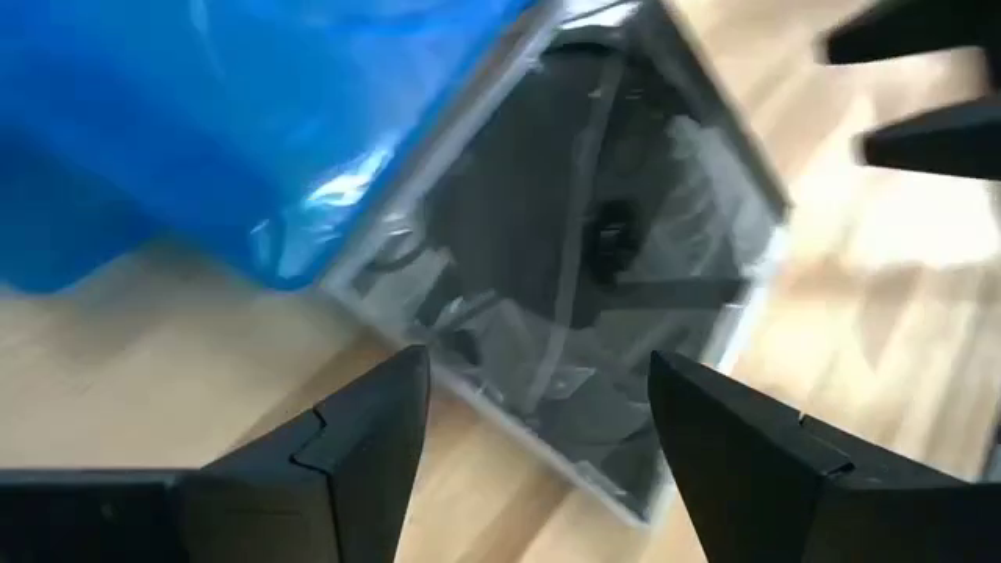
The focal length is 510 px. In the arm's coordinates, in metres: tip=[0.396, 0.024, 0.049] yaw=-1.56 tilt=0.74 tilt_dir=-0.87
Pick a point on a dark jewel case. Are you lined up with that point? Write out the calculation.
Dark jewel case: at (601, 297)
Where the gripper would land if it went straight down: (472, 366)
Error right in the image: about 0.045 m
Error up in the image: about 0.020 m
Image right, in the arm's axes = (cos(yaw), sin(yaw)) = (cos(-1.56), sin(-1.56)) = (0.011, -1.000)
Image up, in the arm's axes = (-sin(yaw), cos(yaw)) = (1.000, 0.011)
Move = error right * image right + error up * image up = 0.045 * (0.011, -1.000) + 0.020 * (1.000, 0.011) = (0.020, -0.045) m
Goal = tip + move = (0.396, 0.024) + (0.020, -0.045) = (0.416, -0.021) m
Distance to move = sqrt(0.020^2 + (-0.045)^2) = 0.049 m
Lined up (within 0.02 m)? 0.049 >= 0.02, so no
